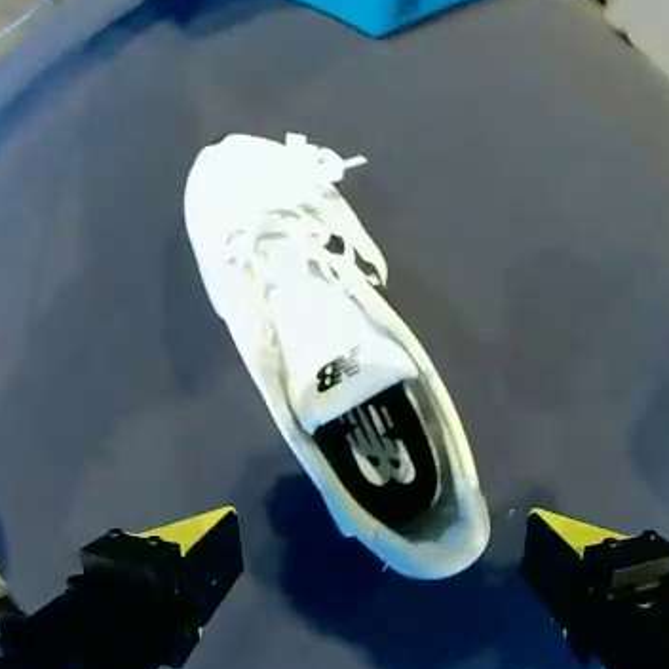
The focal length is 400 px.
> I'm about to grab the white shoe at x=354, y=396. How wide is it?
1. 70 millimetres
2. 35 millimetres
1.
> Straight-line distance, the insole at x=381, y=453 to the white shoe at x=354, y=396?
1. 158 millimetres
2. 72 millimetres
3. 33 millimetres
2.
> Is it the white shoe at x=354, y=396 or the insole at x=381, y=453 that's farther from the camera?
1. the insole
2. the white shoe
1.
